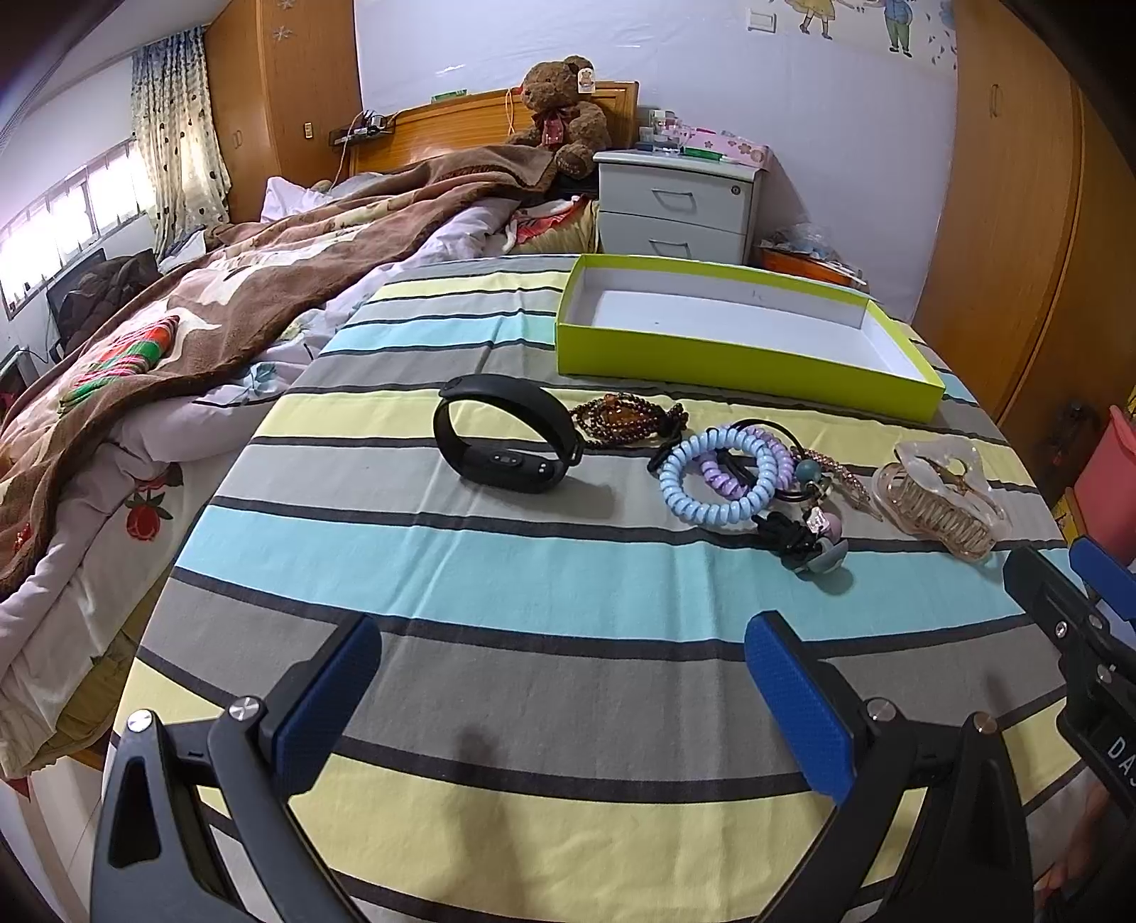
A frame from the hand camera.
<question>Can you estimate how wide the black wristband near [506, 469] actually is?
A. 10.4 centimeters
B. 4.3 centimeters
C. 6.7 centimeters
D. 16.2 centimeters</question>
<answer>C</answer>
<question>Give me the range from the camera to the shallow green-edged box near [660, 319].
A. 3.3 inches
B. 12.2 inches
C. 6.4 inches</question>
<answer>B</answer>
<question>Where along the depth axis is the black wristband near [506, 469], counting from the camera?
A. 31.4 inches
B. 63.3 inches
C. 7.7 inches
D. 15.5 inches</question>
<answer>C</answer>
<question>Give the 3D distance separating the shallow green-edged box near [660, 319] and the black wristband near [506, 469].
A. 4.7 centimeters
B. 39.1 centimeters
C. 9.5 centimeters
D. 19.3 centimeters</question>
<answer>D</answer>
